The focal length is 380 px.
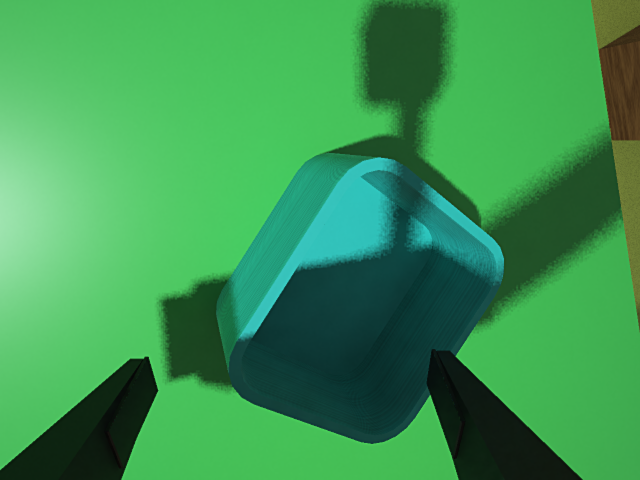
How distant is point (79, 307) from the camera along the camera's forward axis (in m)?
0.158

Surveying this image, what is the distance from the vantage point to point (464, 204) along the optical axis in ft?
0.699

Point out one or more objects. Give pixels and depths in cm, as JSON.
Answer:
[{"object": "tray", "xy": [354, 296], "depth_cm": 19.9}]

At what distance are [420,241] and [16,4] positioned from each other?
0.634 feet

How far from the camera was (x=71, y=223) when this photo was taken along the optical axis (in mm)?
149

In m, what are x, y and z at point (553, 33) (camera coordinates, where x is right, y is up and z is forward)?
(0.127, 0.112, 0.205)

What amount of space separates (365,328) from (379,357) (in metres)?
0.017

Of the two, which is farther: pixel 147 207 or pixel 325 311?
pixel 325 311

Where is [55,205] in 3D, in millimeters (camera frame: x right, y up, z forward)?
(-102, 13, 146)

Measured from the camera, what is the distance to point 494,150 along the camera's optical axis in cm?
21.1

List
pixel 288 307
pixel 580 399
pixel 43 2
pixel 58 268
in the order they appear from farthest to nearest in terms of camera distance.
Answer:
pixel 580 399
pixel 288 307
pixel 58 268
pixel 43 2

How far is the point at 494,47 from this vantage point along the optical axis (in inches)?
7.67

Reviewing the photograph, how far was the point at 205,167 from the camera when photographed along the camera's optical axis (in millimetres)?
161

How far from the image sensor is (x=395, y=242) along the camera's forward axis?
0.200 m

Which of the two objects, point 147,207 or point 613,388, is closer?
point 147,207

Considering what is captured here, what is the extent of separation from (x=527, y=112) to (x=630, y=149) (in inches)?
74.44

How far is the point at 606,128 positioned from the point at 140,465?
32.7 centimetres

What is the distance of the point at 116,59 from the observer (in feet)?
0.463
